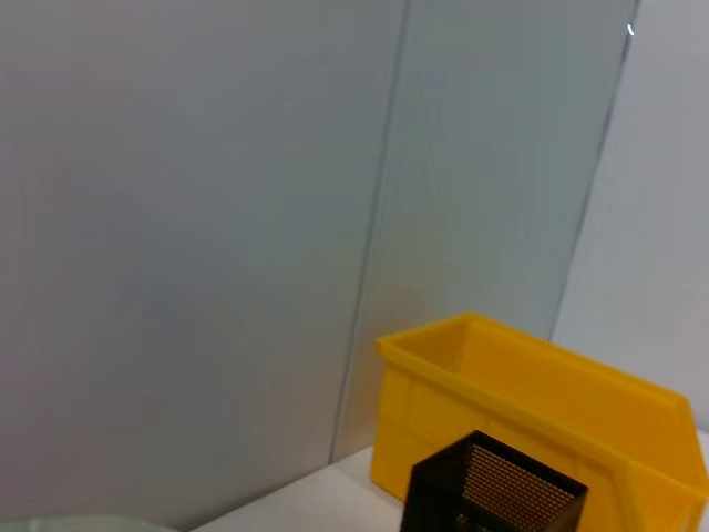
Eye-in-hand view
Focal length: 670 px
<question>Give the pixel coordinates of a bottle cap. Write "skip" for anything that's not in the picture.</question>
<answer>skip</answer>
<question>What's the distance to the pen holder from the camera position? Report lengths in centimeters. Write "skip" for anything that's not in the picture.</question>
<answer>It's 40.6 centimetres away.</answer>
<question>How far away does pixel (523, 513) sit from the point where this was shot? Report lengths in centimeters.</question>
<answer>Depth: 39.4 centimetres.</answer>
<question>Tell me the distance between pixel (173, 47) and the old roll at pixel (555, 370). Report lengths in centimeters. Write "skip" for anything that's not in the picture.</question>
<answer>skip</answer>
